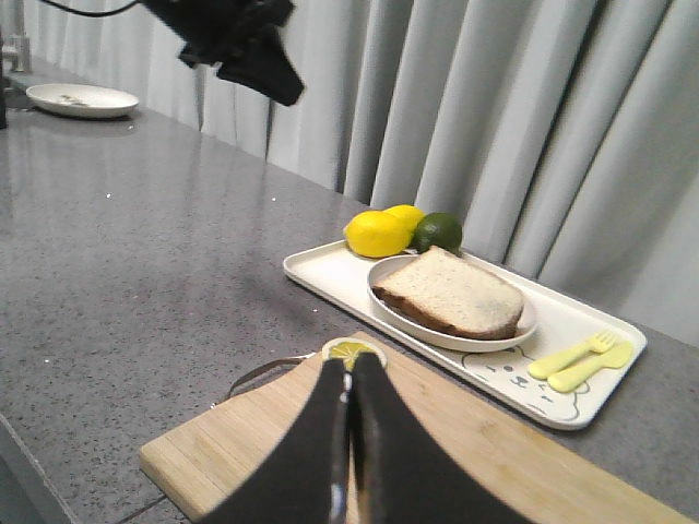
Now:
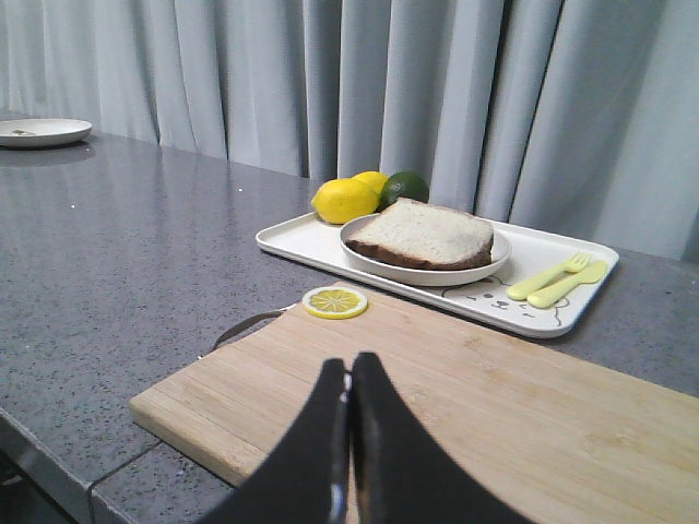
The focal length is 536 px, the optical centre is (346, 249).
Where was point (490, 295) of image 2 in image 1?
[511, 368]
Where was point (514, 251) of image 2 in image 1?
[541, 319]
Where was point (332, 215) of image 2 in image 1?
[362, 248]
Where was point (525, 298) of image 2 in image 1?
[546, 378]
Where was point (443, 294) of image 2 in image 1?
[463, 359]
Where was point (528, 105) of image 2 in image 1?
[578, 165]
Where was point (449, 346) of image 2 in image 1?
[463, 431]
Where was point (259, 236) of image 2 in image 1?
[286, 262]
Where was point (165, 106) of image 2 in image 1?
[211, 95]
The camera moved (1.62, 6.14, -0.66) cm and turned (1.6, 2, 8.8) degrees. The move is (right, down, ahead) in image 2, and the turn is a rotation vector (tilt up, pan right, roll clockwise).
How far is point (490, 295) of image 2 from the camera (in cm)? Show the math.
Match in image 1: (511, 368)
Lens distortion: small
Corrected for the turn = (511, 368) rotated by (-1.6, -2, -8.8) degrees = (509, 357)
Parallax in y = 357 - 295 = 62 px
Pixels from centre = 357 - 249 = 108 px
Depth = (focal length × move down - pixels from centre × move ahead) / parallax = (536 × 6.14 - 108 × (-0.66)) / 62 = (3291.04 - (-71.28)) / 62 = 3362.32 / 62 = 54.2 cm
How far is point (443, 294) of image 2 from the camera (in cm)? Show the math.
Match in image 1: (463, 359)
Lens distortion: small
Corrected for the turn = (463, 359) rotated by (-1.6, -2, -8.8) degrees = (461, 356)
Parallax in y = 356 - 294 = 62 px
Pixels from centre = 356 - 249 = 107 px
Depth = (focal length × move down - pixels from centre × move ahead) / parallax = (536 × 6.14 - 107 × (-0.66)) / 62 = (3291.04 - (-70.62)) / 62 = 3361.66 / 62 = 54.2 cm
